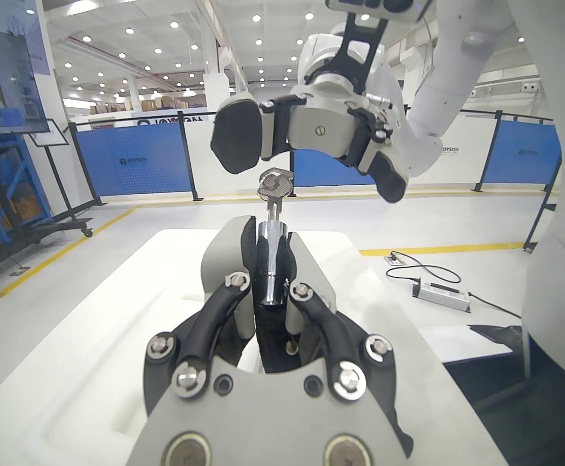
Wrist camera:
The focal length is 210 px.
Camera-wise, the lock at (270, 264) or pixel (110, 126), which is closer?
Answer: The lock at (270, 264).
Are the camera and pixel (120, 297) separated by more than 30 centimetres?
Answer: Yes.
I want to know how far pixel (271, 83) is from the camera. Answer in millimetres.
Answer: 5219 millimetres.
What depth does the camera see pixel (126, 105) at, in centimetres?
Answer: 443.9 centimetres.
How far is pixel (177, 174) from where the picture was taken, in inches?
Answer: 119.0 inches.
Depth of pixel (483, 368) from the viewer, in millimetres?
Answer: 486 millimetres.
